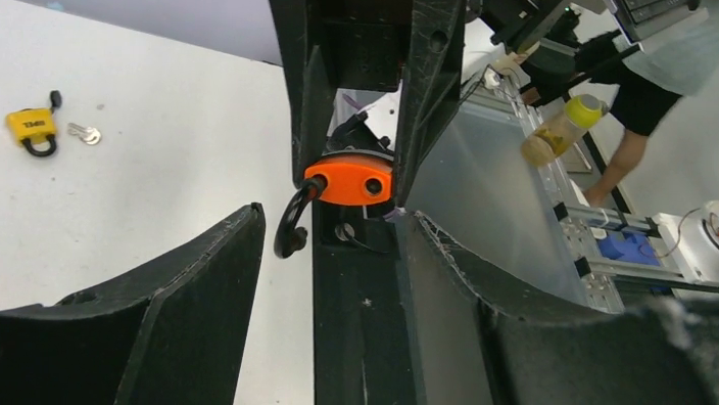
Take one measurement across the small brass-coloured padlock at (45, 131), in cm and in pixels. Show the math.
Real size ≈ 5.7 cm
Edge pixels: (34, 110), (55, 150)
Apparent size = √((55 − 34)² + (150 − 110)²) = 45 px
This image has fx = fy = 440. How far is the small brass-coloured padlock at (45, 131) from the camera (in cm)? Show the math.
Distance = focal length × real size / apparent size = 440 × 5.7 / 45 = 55.7 cm
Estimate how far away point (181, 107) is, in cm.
68.3
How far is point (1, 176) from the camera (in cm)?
52.3
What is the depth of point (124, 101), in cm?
65.0
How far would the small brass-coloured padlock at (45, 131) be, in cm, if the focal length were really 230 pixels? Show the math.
Distance = focal length × real size / apparent size = 230 × 5.7 / 45 = 29.1 cm
